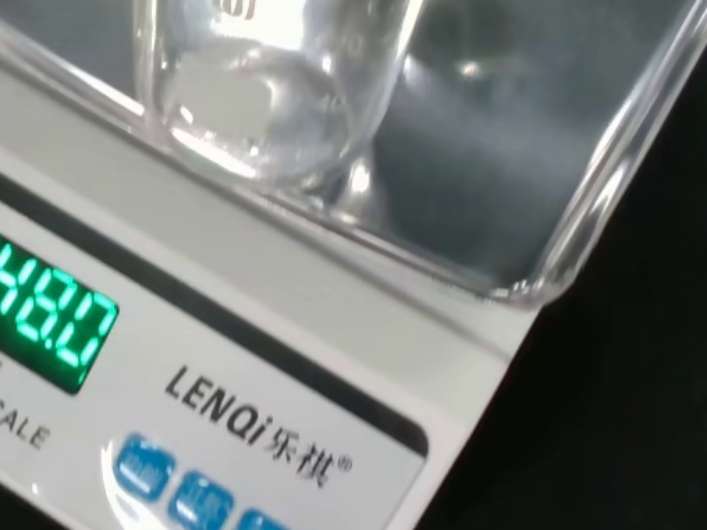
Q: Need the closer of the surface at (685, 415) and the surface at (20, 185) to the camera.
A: the surface at (20, 185)
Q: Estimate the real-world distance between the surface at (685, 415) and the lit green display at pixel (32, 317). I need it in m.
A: 0.182 m
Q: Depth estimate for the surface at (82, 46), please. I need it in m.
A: 0.192 m
